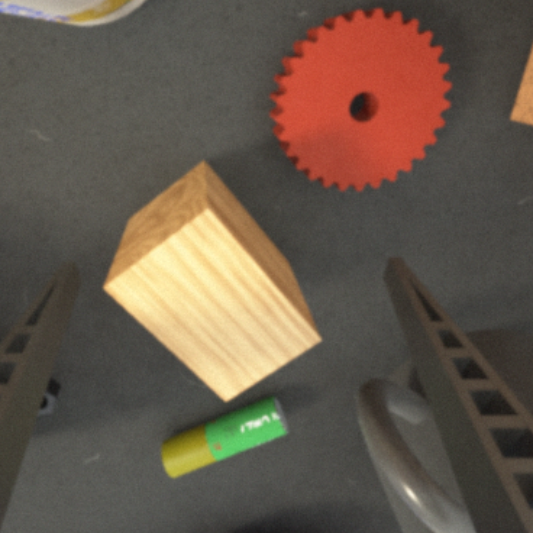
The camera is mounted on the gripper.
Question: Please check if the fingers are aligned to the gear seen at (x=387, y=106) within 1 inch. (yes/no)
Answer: no

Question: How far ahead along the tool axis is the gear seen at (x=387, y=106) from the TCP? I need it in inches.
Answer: 0.9 inches

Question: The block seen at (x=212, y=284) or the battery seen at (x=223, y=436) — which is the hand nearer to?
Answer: the block

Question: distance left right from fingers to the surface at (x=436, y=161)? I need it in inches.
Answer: 2.7 inches to the right

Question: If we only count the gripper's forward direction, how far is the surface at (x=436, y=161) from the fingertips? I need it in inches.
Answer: 1.1 inches

